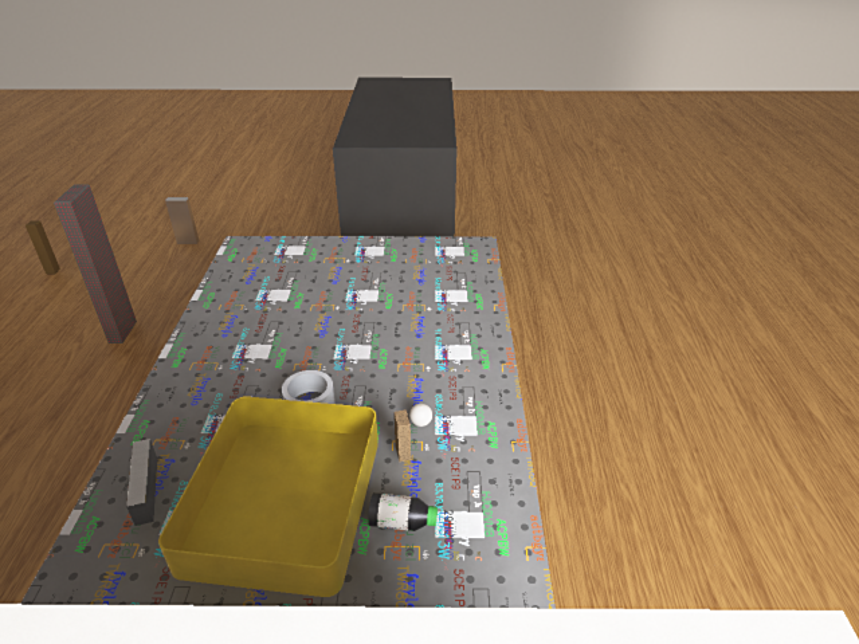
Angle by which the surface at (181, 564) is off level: 90°
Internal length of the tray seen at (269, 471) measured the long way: 314 mm
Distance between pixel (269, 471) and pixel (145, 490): 196 mm
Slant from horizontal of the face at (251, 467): 0°
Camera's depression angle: 36°
